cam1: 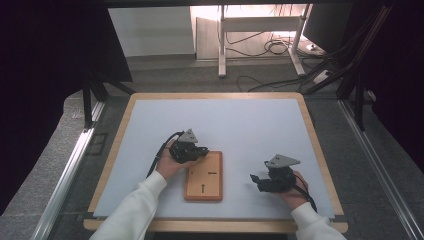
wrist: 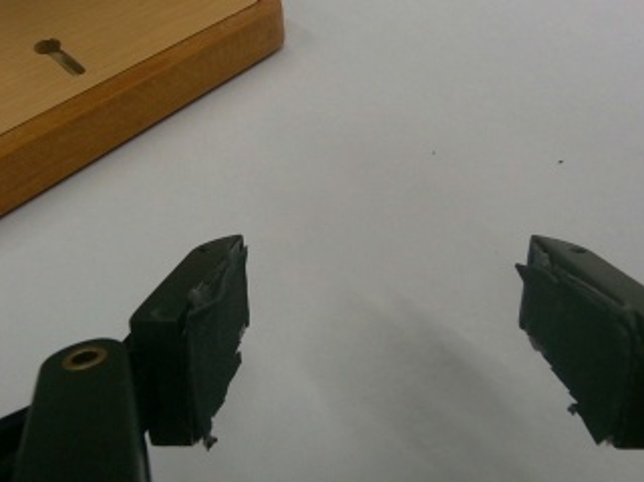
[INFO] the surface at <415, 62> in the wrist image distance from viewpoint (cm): 19.8
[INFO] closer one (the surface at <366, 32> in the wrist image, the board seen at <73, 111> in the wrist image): board seen at <73, 111> in the wrist image
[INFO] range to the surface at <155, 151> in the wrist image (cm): 17.0
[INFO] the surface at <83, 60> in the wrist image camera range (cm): 16.6
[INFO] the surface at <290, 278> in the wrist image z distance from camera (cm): 14.0
